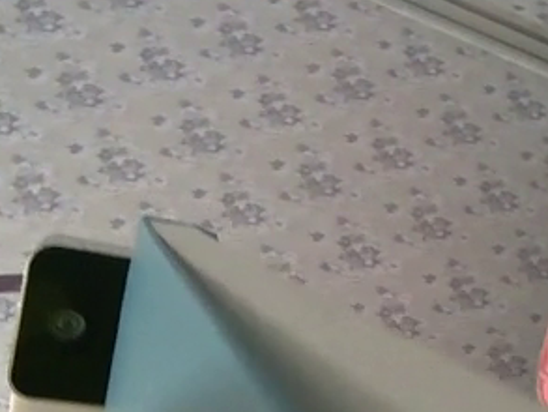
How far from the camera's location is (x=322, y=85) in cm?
82.1

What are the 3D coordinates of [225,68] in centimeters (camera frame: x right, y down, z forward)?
(-4.9, -14.4, 81.8)

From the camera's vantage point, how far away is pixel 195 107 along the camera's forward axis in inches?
31.72

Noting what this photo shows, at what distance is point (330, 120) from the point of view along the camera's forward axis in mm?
812

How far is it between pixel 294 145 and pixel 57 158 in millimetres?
240

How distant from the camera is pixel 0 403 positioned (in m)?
0.725

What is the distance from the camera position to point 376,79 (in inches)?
32.51

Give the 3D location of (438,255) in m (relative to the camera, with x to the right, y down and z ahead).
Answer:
(0.179, 0.053, 0.784)

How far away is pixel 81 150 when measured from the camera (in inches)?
30.97

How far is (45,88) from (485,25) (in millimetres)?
475

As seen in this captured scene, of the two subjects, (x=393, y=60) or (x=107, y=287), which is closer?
(x=107, y=287)

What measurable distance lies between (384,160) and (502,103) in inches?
6.17

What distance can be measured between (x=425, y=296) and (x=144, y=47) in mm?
395

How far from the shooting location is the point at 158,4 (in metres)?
0.828

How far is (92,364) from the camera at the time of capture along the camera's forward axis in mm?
198

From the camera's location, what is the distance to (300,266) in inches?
30.40

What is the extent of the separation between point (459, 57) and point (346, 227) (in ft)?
0.787

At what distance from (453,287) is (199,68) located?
0.358 m

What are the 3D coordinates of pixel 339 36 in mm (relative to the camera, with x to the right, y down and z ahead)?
(75, -185, 834)

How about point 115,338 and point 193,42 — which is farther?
point 193,42
